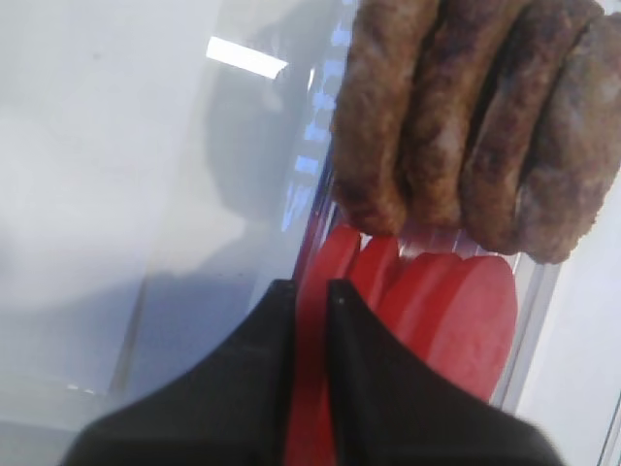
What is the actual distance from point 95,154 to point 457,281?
133 mm

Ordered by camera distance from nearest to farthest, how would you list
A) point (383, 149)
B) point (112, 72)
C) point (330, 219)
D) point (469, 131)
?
point (383, 149) → point (469, 131) → point (112, 72) → point (330, 219)

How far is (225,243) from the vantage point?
183 millimetres

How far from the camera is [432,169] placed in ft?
0.44

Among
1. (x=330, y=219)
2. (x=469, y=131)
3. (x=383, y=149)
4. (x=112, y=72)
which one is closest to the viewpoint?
(x=383, y=149)

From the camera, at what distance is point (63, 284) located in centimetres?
17.1

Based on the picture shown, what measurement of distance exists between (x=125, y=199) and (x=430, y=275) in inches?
4.37

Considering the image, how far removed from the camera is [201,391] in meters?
0.07

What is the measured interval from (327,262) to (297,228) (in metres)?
0.06

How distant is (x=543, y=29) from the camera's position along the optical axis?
0.13 m

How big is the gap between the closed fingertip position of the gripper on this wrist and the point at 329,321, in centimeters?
1.8

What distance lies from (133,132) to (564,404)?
229 millimetres

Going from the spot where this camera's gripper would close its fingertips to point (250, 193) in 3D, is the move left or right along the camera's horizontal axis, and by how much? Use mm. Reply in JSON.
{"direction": "left", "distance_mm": 24}

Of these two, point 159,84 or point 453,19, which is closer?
point 453,19

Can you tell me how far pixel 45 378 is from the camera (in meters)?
0.17

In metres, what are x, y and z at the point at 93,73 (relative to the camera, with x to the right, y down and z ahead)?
(-0.077, -0.051, 0.167)

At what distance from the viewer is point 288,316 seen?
0.10 m

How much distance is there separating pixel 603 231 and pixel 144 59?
0.699ft

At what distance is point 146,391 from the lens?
18.1 centimetres

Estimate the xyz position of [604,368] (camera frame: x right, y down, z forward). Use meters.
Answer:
(0.143, 0.073, 0.233)

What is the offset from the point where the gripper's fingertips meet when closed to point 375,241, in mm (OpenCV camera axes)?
(20, -18, 24)

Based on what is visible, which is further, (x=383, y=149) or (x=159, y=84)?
(x=159, y=84)

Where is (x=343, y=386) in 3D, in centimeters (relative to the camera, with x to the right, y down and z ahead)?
(0.5, 2.9, 8.2)

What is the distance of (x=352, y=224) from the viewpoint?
0.459 ft

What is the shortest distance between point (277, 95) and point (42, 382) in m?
0.14

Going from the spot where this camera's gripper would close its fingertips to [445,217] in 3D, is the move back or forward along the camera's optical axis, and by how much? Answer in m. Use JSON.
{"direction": "forward", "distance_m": 0.032}
